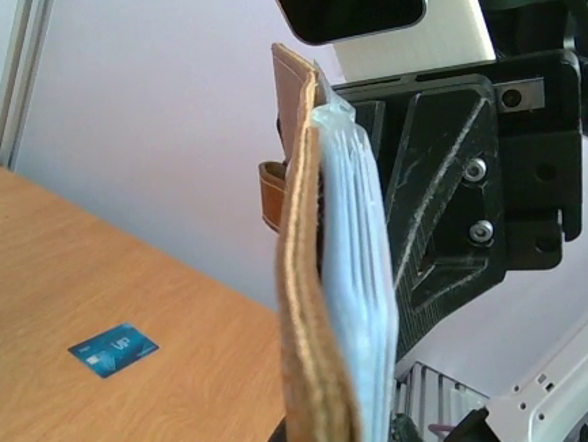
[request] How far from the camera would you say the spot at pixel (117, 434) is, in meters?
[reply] Around 0.493 meters.
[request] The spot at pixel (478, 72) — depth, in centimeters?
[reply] Approximately 16.6 centimeters.
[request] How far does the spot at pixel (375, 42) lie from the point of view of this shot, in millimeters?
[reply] The depth is 170 millimeters.
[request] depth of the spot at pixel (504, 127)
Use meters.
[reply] About 0.170 meters from the camera.
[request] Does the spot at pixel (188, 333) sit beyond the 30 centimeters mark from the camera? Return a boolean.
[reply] True
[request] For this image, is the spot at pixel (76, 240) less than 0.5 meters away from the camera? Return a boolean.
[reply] False
